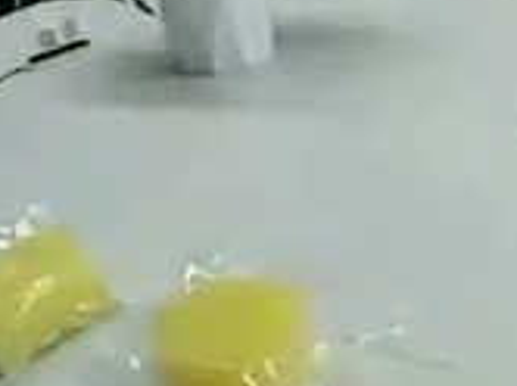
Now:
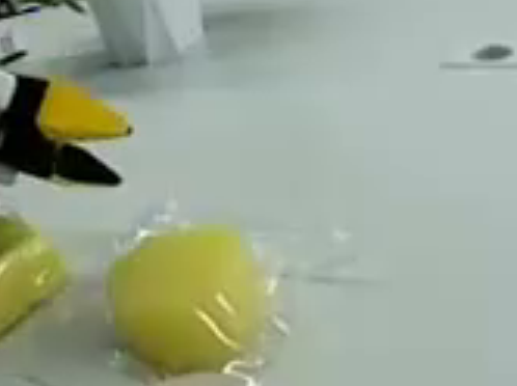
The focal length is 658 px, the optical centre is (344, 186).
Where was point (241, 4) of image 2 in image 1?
[313, 23]
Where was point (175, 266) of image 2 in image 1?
[225, 321]
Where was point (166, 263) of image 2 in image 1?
[215, 316]
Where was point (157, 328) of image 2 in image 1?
[199, 385]
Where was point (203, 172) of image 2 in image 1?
[262, 207]
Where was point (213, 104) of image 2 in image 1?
[277, 130]
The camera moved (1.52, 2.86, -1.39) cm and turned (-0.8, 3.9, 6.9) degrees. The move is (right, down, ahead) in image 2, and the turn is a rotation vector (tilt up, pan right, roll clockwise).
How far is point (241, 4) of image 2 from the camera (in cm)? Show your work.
Match in image 1: (313, 23)
Lens distortion: too large to triangulate
Depth by eye ≈ 101.4 cm
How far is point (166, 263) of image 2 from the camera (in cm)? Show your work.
Match in image 1: (215, 316)
Lens distortion: too large to triangulate
Depth by eye ≈ 31.9 cm
